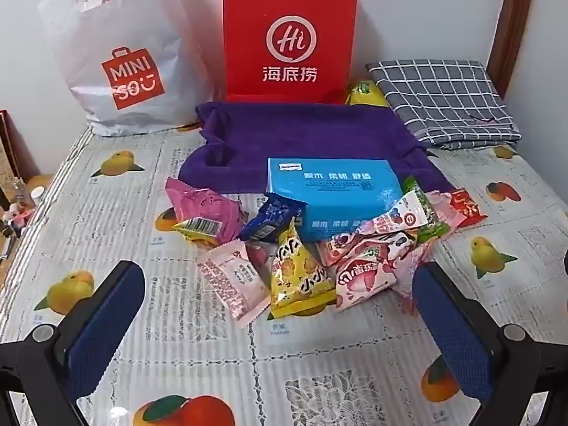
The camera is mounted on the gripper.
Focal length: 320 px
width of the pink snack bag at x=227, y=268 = 4.3 cm
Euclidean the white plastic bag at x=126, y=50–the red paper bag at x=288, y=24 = 26.8 cm
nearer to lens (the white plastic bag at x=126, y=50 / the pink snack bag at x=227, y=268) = The pink snack bag
